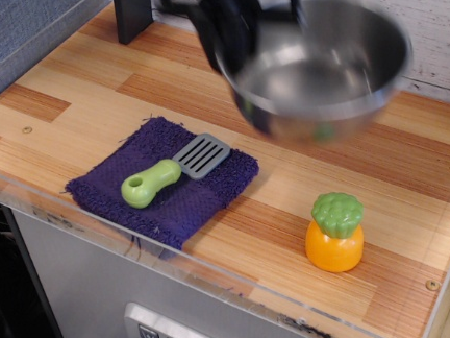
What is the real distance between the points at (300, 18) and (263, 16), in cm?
2.3
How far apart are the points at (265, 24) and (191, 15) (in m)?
0.054
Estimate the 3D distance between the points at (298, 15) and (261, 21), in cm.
2.4
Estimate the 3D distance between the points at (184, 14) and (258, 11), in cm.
5.4
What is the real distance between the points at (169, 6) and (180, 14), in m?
0.009
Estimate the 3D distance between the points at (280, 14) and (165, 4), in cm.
8.4
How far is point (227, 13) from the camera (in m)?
0.408
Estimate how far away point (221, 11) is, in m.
0.410
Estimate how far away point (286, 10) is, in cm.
39.1
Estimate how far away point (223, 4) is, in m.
0.415
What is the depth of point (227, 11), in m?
0.408
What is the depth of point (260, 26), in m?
0.404
